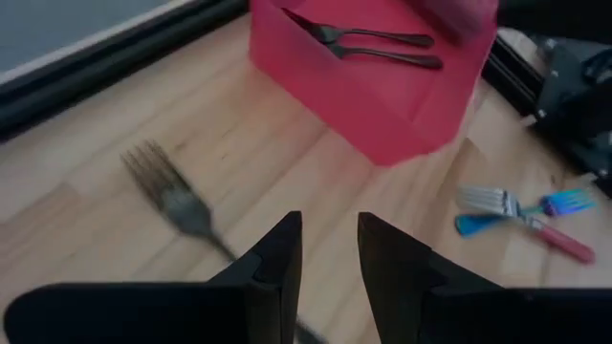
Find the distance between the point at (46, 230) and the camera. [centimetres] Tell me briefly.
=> Depth: 17.2 centimetres.
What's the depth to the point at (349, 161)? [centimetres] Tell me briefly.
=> Roughly 27.0 centimetres.
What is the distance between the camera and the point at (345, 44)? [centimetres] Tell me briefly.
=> 32.2 centimetres, roughly.
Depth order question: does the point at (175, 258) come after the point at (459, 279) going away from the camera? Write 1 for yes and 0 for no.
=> 1
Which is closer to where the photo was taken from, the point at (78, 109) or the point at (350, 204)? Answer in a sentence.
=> That's the point at (78, 109).
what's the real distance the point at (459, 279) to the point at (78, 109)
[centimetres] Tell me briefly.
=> Looks like 23.8 centimetres.
